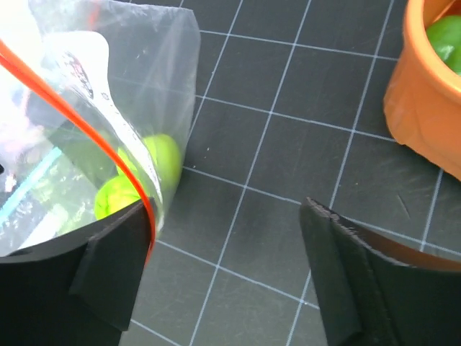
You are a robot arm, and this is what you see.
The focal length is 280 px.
How far is it, along the gripper's heading, from the fingertips to the bag located at <83, 169>?
A) 4.4 cm
B) 9.4 cm
C) 20.3 cm
D) 43.7 cm
Answer: C)
Tell me the sideways distance I'd have to cover to line up with the bag located at <83, 169>.
A) 23.0 cm left
B) 23.0 cm right
Answer: A)
